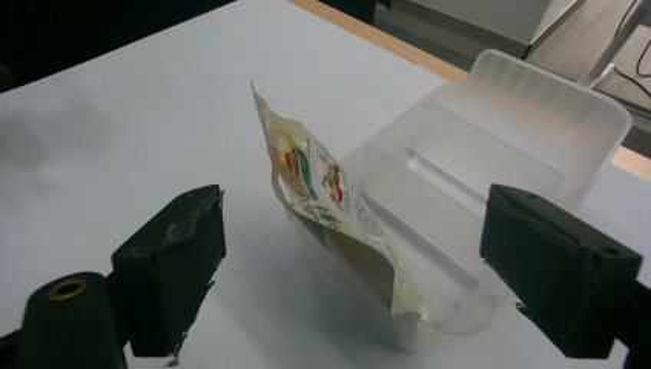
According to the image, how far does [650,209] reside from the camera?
0.296 meters

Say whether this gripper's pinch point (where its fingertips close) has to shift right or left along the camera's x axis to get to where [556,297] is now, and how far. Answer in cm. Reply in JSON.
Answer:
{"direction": "right", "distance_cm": 4.1}

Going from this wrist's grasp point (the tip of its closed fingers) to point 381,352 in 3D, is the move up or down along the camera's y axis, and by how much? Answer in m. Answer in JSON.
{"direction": "down", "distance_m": 0.108}

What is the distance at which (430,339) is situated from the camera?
18.9cm

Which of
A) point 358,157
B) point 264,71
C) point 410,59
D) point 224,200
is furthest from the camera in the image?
point 410,59

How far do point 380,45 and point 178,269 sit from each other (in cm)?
49.3

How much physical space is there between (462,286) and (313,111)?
236 mm

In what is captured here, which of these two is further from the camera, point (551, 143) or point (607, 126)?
point (551, 143)

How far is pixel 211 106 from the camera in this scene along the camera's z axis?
391 millimetres

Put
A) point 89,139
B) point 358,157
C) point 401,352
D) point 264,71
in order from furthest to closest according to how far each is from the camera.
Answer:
point 264,71 > point 89,139 > point 358,157 > point 401,352

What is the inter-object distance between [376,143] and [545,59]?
5.325ft

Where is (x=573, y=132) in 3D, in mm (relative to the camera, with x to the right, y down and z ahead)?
(208, -44, 276)

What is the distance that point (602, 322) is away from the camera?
6.5cm

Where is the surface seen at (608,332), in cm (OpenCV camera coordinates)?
(5.7, 2.9, 6.6)

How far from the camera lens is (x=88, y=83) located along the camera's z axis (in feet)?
1.386

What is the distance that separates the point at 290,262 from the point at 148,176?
0.175 m

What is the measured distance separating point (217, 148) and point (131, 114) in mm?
125

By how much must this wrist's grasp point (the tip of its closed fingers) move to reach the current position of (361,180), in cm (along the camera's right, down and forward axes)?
(2.4, -1.2, 18.4)

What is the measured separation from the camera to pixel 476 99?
322 mm

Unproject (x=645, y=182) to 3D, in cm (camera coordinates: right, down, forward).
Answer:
(30.5, -0.3, 31.4)

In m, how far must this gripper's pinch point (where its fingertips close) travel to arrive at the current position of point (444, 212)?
0.162

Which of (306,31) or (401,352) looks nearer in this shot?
(401,352)

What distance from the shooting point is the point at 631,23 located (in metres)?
1.221

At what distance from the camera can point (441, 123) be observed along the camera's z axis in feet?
0.987

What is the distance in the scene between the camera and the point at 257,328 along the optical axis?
242 mm

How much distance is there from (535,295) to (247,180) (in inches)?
10.92

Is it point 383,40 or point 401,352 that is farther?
point 383,40
